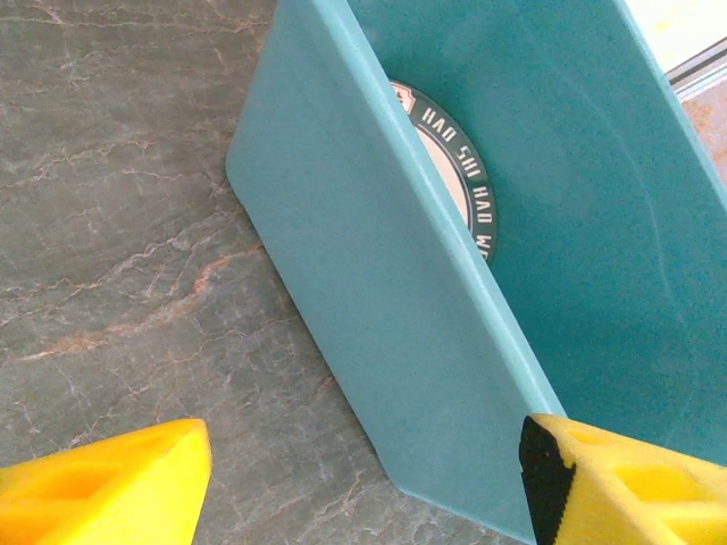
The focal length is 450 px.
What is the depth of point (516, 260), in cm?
38.5
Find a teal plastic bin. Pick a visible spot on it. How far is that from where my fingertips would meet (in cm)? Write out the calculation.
Where the fingertips would meet: pixel (363, 438), depth ~ 9.4 cm
Teal plastic bin: pixel (604, 284), depth ~ 33.5 cm
Ahead = object depth - fingertip depth = 33.5 - 9.4 = 24.1 cm
Right of the fingertips ~ 18.5 cm
Down from the fingertips ~ -2.6 cm
Total distance = sqrt(ahead**2 + right**2 + down**2) = sqrt(24.1**2 + 18.5**2 + (-2.6)**2) = 30.5 cm
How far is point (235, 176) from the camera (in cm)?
29.1
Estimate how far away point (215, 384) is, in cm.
27.2
